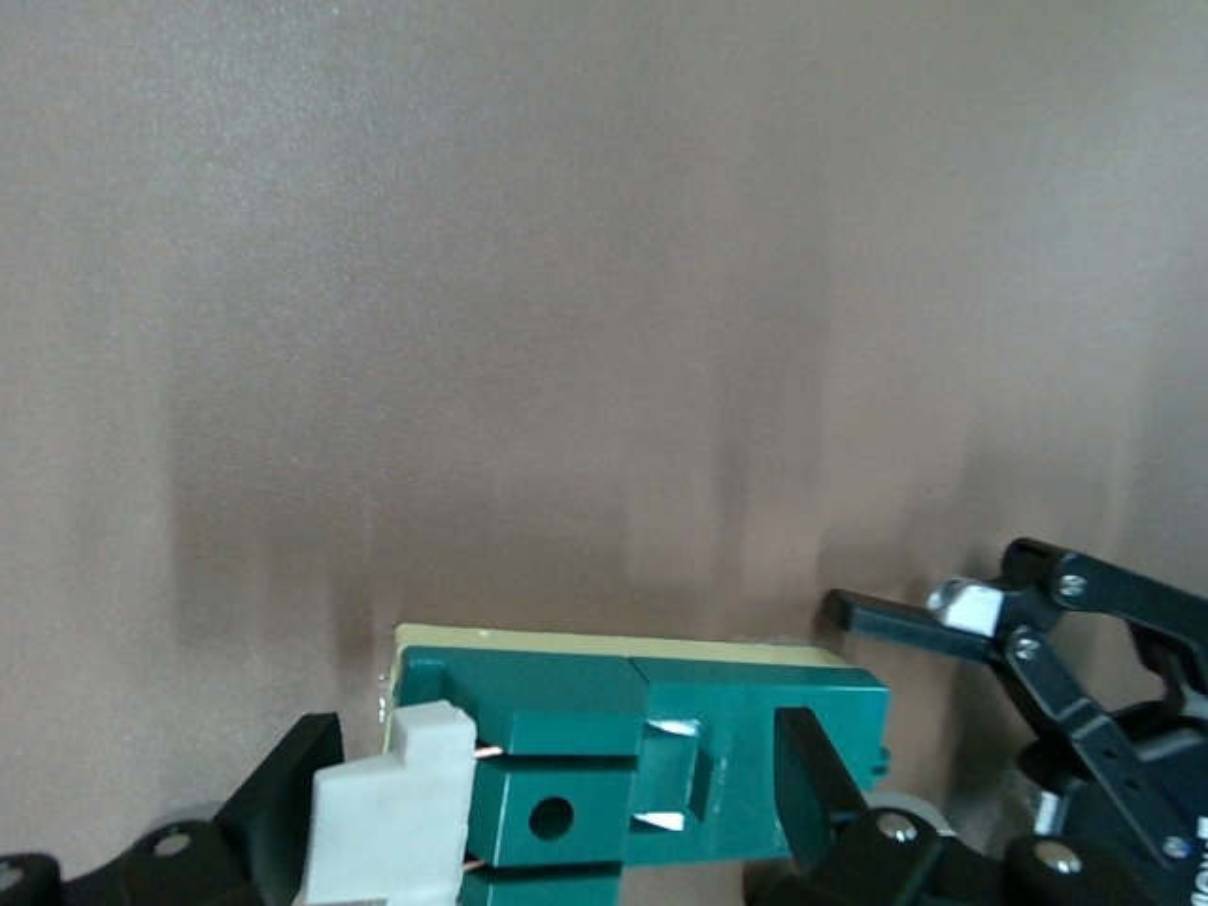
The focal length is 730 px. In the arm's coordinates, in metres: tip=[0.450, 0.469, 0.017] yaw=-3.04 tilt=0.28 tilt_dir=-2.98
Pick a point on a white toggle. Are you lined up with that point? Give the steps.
White toggle: at (385, 831)
Going straight down, the gripper lands at: (560, 721)
Gap right in the picture ≈ -0.037 m
Gap up in the picture ≈ 0.000 m
Picture right, in the arm's axes = (cos(yaw), sin(yaw)) = (cos(-3.04), sin(-3.04)) = (-0.995, -0.101)
Picture up, in the arm's axes = (-sin(yaw), cos(yaw)) = (0.101, -0.995)
Move = gap right × picture right + gap up × picture up = -0.037 × (-0.995, -0.101) + 0.000 × (0.101, -0.995) = (0.037, 0.004) m
New position = tip + move = (0.450, 0.469) + (0.037, 0.004) = (0.487, 0.473) m
Length of the move = √(0.037² + 0.004²) = 0.037 m
Lined up (within 0.02 m)? 0.037 ≥ 0.02, so no
